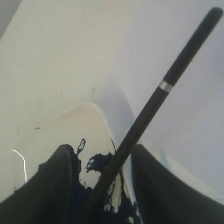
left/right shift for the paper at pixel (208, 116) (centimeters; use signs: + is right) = 9
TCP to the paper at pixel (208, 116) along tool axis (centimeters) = 6
